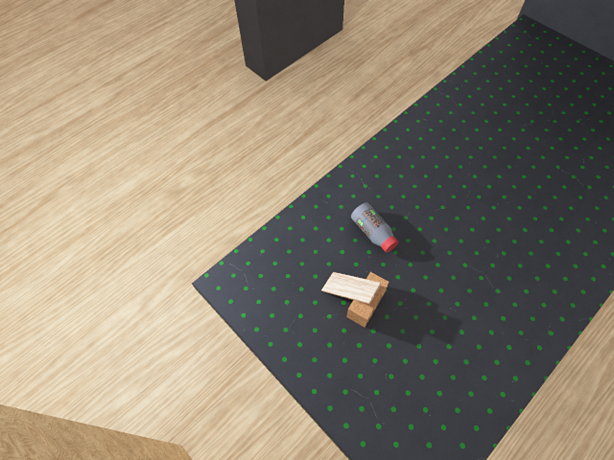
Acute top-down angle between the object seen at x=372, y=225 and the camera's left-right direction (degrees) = 55°
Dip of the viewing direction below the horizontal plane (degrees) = 61°
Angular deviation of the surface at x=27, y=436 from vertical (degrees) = 0°
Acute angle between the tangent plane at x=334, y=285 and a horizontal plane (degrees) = 35°
